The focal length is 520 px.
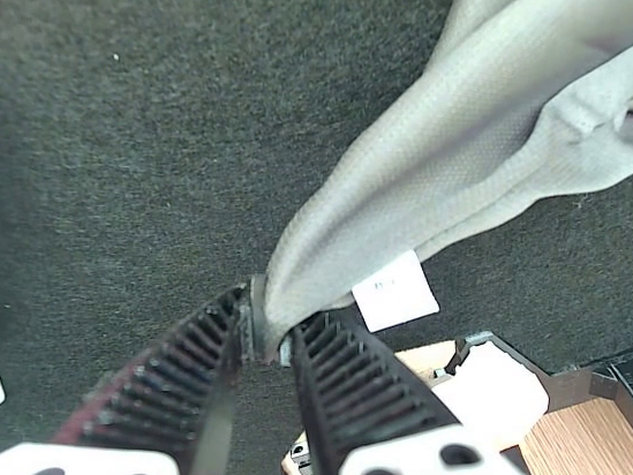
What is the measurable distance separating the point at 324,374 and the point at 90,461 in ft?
0.142

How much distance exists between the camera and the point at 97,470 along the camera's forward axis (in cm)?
7.3

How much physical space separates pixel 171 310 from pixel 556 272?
0.547 ft

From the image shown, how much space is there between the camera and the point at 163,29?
144 millimetres

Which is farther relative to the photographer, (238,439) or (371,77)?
(238,439)

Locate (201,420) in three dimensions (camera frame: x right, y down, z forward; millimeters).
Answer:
(-19, 30, 89)

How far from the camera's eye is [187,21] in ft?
0.472

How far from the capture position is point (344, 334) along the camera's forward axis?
0.110 m

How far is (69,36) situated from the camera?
0.466ft

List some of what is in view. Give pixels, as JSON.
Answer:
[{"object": "small white sewn-in label", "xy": [393, 295]}]

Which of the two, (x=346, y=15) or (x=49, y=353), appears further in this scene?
(x=49, y=353)

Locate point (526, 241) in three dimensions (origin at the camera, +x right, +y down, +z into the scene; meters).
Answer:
(0.088, 0.002, 0.221)

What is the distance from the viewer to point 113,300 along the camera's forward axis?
0.200 m

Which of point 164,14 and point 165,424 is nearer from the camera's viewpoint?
point 165,424

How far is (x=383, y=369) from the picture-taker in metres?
0.100

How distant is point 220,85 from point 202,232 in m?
0.055

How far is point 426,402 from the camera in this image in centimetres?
9.1

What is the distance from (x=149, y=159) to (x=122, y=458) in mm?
111
